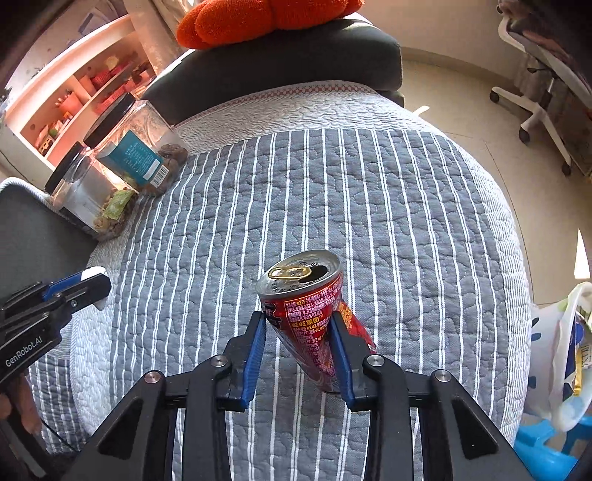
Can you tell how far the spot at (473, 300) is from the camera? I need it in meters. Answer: 0.166 m.
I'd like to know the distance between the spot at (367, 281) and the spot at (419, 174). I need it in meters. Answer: 0.140 m or so.
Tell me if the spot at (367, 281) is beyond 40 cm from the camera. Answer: no
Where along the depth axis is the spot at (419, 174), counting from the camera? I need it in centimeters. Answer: The camera is 21.9 cm from the spot at (419, 174).
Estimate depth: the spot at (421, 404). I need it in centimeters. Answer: Somewhere near 6.4 cm.
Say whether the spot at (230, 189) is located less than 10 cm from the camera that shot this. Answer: no
